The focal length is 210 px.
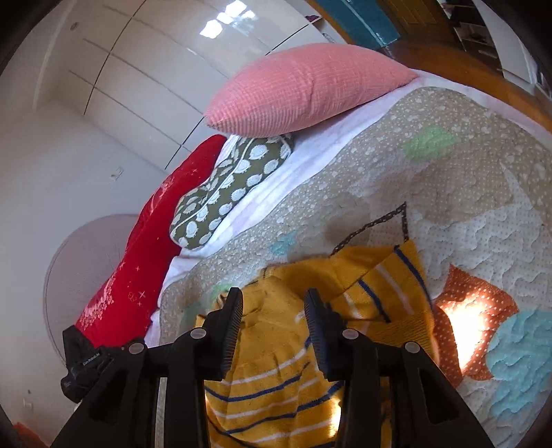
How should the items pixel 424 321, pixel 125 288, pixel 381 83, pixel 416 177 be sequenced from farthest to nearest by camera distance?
pixel 125 288 > pixel 381 83 > pixel 416 177 > pixel 424 321

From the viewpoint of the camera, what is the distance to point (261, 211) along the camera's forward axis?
42.2 centimetres

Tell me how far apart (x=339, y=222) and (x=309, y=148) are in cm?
24.3

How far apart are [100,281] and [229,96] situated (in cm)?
156.1

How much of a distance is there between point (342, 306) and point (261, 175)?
368 millimetres

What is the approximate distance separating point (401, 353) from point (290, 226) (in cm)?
27.4

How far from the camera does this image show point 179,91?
4.660ft

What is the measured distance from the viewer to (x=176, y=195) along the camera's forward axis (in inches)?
30.33

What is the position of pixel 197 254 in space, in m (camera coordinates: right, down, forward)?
(-0.204, 0.045, 0.552)

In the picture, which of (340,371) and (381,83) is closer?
(340,371)

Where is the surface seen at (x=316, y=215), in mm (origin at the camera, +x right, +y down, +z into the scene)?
(62, -31, 290)

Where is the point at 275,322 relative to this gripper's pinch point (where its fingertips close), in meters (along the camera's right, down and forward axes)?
(0.003, 0.058, 0.094)

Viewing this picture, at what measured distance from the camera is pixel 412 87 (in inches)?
9.88

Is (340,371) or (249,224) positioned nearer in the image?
(340,371)

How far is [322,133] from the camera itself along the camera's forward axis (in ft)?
1.352

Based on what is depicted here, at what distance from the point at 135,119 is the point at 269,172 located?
2029mm

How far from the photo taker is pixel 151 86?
132.5 centimetres

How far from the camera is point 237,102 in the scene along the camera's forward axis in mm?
242

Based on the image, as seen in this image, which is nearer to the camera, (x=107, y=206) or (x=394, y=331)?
(x=394, y=331)

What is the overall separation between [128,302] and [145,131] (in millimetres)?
1900

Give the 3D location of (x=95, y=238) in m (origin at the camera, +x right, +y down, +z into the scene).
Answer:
(-1.364, 0.003, 1.222)

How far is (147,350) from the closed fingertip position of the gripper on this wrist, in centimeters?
8.2

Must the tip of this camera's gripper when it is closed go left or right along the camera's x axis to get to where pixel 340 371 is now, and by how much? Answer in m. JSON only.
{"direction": "right", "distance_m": 0.023}

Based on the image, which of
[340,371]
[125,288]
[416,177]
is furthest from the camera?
[125,288]

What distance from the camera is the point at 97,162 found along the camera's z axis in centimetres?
143.2

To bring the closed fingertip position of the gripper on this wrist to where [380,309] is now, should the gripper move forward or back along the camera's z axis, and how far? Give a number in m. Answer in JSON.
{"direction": "forward", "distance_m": 0.021}

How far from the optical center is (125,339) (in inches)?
21.55
